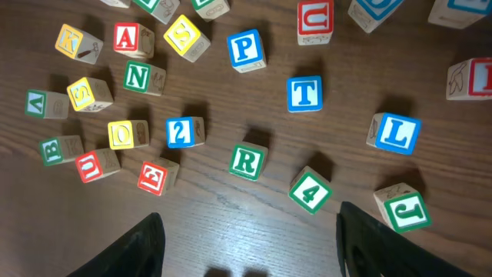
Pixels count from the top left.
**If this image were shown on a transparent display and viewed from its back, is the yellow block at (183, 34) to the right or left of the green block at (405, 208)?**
right

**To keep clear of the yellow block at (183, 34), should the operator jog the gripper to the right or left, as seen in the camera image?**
right

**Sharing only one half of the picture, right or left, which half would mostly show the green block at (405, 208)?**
right

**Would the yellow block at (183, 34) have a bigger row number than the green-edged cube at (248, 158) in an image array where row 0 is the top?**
no

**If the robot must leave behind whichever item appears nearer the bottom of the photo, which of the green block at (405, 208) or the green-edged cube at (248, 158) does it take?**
the green-edged cube

